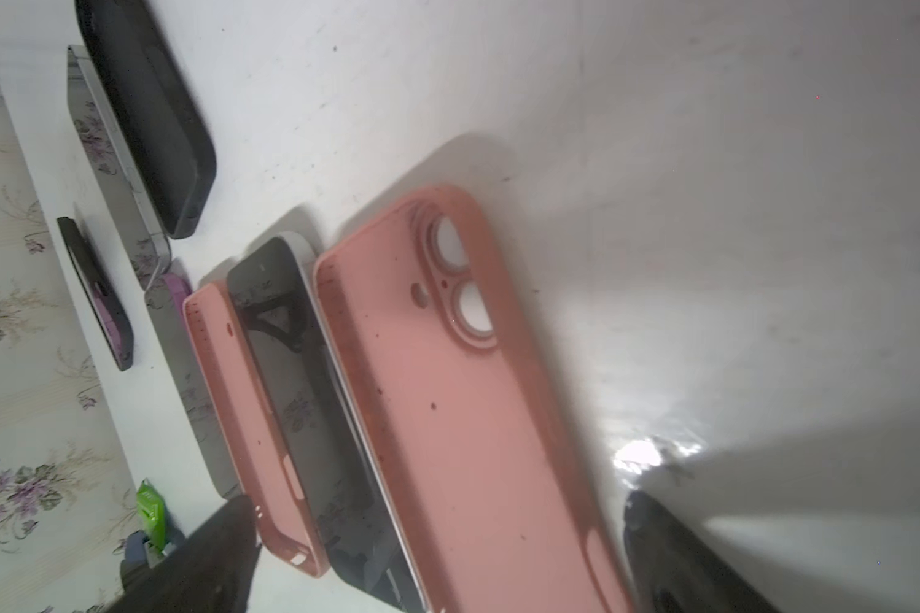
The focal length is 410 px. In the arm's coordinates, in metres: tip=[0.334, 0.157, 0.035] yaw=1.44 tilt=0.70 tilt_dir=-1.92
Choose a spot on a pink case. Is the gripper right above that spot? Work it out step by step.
Pink case: at (476, 428)
Where the gripper would land: (502, 448)
Offset right in the picture: about -0.008 m
Offset up in the picture: about 0.002 m
Picture right, in the arm's axes = (cos(yaw), sin(yaw)) = (cos(1.44), sin(1.44)) = (0.130, 0.991)
Picture up, in the arm's axes = (-sin(yaw), cos(yaw)) = (-0.991, 0.130)
Move = offset right * picture right + offset up * picture up = -0.008 * (0.130, 0.991) + 0.002 * (-0.991, 0.130) = (-0.003, -0.008) m
New position = tip + move = (0.334, 0.157) + (-0.003, -0.008) = (0.331, 0.149) m
Length of the move = sqrt((-0.003)^2 + (-0.008)^2) = 0.009 m
Lined up (within 0.02 m)? 0.009 < 0.02, so yes
